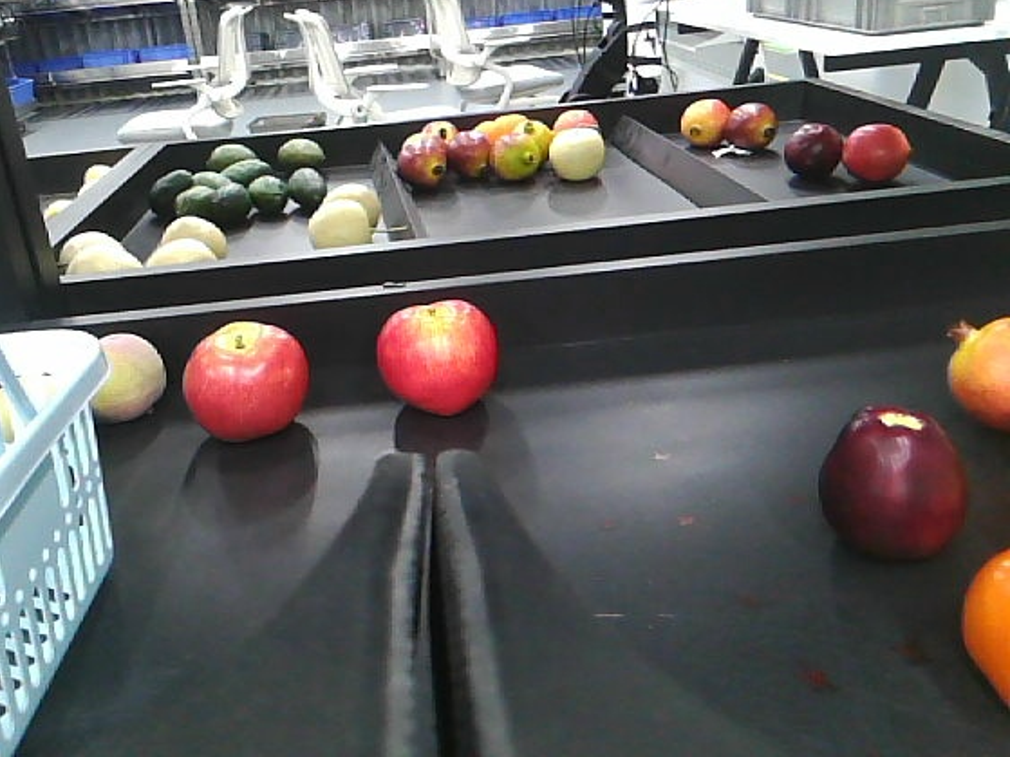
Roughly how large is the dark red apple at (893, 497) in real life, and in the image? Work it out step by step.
Real span ≈ 8.4 cm
Opposite edges: (893, 407), (893, 559)
Span in the image = 559 − 407 = 152 px
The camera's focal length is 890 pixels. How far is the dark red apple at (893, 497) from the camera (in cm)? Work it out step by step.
Distance = focal length × real span / span in the image = 890 × 8.4 / 152 = 49.2 cm
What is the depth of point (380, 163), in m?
1.472
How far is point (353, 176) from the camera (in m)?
1.547
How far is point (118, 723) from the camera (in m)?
0.462
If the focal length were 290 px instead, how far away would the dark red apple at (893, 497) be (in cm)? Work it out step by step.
Distance = focal length × real span / span in the image = 290 × 8.4 / 152 = 16.0 cm
